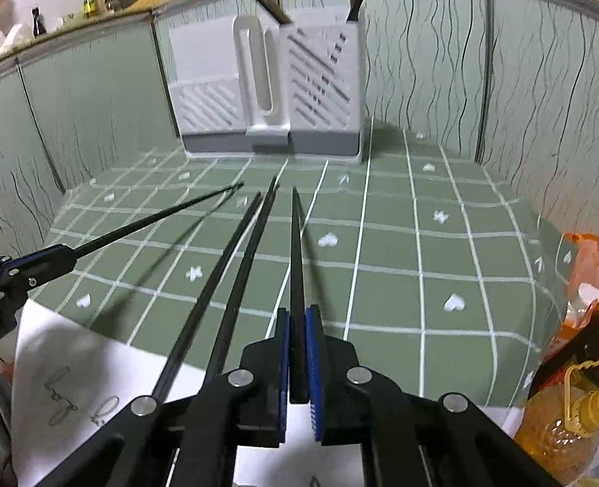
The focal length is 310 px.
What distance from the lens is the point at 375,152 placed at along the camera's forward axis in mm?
370

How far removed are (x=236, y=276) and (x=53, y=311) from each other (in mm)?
178

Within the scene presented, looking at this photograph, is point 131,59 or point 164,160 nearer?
point 164,160

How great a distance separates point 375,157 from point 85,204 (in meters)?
0.387

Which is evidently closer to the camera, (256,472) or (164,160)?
(256,472)

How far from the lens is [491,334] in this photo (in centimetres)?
16.6

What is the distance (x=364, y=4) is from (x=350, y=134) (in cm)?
39.8

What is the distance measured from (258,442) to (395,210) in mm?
245

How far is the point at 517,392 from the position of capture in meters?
0.161

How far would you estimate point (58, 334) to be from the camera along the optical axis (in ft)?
0.620

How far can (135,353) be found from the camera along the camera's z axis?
18.1 centimetres

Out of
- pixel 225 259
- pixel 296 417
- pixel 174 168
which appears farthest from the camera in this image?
pixel 174 168

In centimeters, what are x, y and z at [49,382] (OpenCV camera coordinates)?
(-18.1, 10.1, 15.3)

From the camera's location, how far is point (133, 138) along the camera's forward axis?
2.654 ft

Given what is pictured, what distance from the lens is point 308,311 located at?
0.117 meters

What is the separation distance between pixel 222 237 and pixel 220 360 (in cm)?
11.8

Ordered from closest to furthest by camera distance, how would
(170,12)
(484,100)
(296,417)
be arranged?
(296,417) < (484,100) < (170,12)

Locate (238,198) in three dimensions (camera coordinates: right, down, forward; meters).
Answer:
(-0.061, -0.045, 0.308)

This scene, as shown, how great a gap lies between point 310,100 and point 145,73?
2.482ft

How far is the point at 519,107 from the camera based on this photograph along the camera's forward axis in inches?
17.65

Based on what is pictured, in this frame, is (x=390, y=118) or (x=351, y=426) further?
(x=390, y=118)

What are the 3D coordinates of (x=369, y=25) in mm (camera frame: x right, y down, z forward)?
(145, -443, 506)

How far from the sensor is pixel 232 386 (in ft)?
0.247
